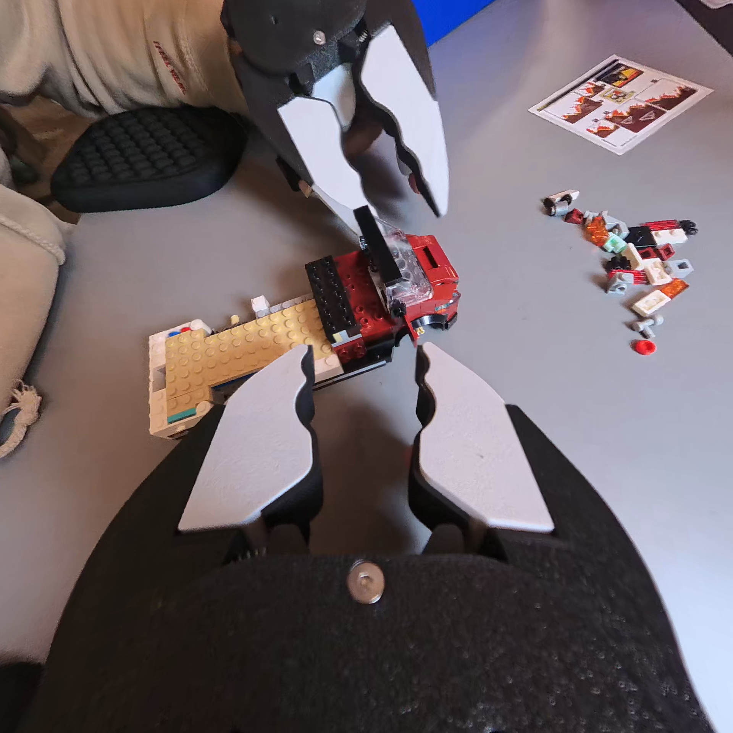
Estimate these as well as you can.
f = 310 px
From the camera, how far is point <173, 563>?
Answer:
approximately 55mm
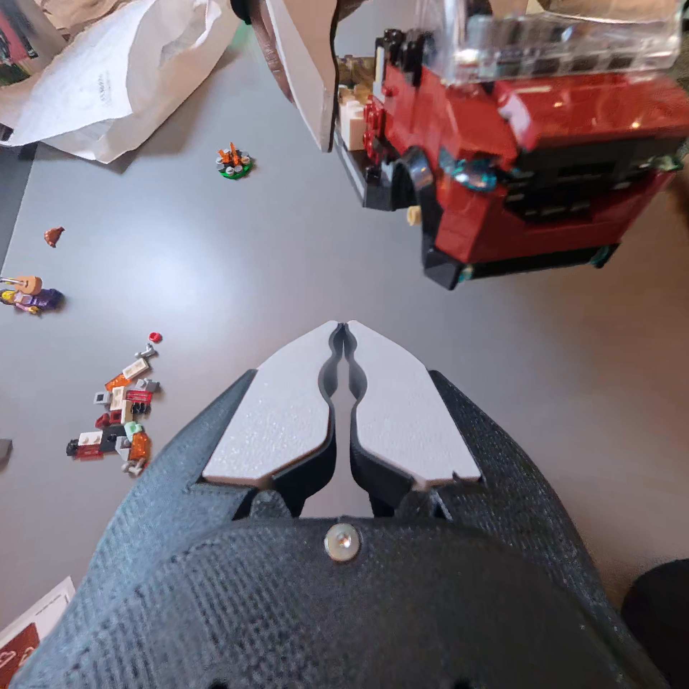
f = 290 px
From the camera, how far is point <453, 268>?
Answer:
approximately 69mm
